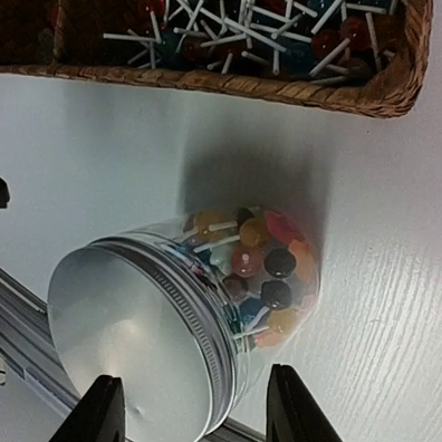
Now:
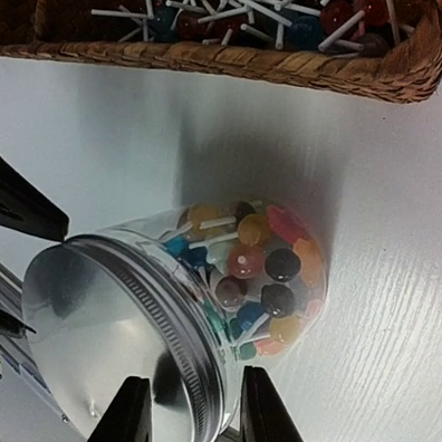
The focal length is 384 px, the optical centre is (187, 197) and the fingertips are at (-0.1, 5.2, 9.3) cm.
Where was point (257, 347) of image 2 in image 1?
[256, 339]
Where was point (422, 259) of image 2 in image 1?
[404, 255]
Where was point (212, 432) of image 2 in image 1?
[222, 415]
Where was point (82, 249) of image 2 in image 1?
[109, 248]
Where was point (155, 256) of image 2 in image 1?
[174, 252]
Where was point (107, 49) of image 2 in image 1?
[126, 74]
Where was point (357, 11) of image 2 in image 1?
[344, 39]
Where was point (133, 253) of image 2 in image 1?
[156, 250]
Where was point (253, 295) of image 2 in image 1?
[254, 291]
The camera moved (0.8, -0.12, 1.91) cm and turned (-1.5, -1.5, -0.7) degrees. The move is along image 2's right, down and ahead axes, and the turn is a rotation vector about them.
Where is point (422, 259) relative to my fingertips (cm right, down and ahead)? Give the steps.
Same point in image 1: (404, 255)
Lens distortion: noticeable, but triangulation still works here
Corrected for the turn = (404, 255) rotated by (1.5, 1.5, 0.7) degrees = (416, 248)
Shift in y = 248 - 259 = -11 px
Pixels from centre = 248 - 197 = 51 px
Depth = (focal length * move down - pixels from centre * move ahead) / shift = (384 * (-0.12) - 51 * 1.91) / (-11) = (-46.08 - 97.41) / (-11) = -143.49 / (-11) = 13.0 cm
Right of the camera: about 9.2 cm
Down from the camera: about 2.5 cm
From the fingertips = (right, down, depth) - fingertips = (9.2, 2.5, 13.0) - (-0.1, 5.2, 9.3) = (9.3, -2.7, 3.7) cm
Would closing now pinch that exact spot? no
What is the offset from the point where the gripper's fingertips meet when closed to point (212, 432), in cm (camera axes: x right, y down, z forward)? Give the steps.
Same point in image 1: (222, 415)
Lens distortion: too large to triangulate
Estimated depth: about 10.0 cm
Right of the camera: about 0.8 cm
Down from the camera: about 7.0 cm
From the fingertips = (right, down, depth) - fingertips = (0.8, 7.0, 10.0) - (-0.1, 5.2, 9.3) = (0.9, 1.8, 0.7) cm
Would closing now pinch that exact spot? no
